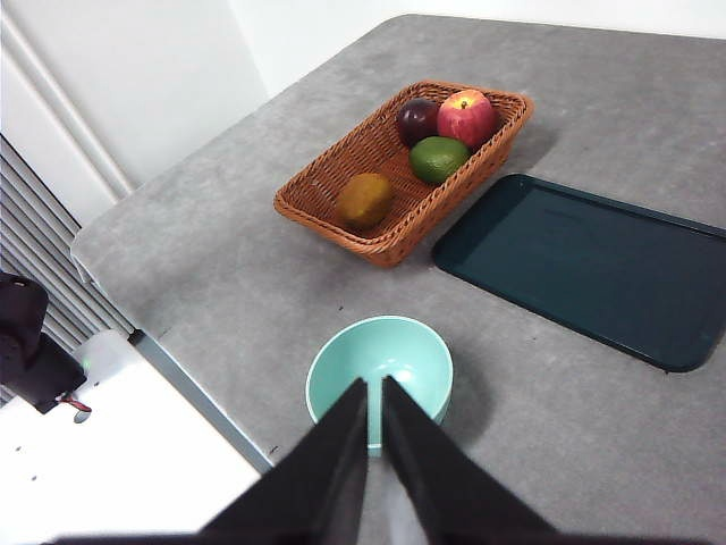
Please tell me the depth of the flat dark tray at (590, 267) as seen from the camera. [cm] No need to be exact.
The camera depth at the flat dark tray at (590, 267) is 49 cm.
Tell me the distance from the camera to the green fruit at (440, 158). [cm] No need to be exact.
From the viewpoint of this photo, the green fruit at (440, 158) is 58 cm away.
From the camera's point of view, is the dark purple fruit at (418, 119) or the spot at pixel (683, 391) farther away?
Seen from the camera, of the spot at pixel (683, 391) and the dark purple fruit at (418, 119) the further one is the dark purple fruit at (418, 119).
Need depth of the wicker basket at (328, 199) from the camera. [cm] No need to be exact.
From where the picture was taken, the wicker basket at (328, 199) is about 64 cm away.
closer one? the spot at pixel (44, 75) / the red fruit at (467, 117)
The spot at pixel (44, 75) and the red fruit at (467, 117) differ in depth, and the closer of them is the red fruit at (467, 117).
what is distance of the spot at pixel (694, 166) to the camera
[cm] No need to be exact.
Along the camera's viewing axis, the spot at pixel (694, 166) is 54 cm out.
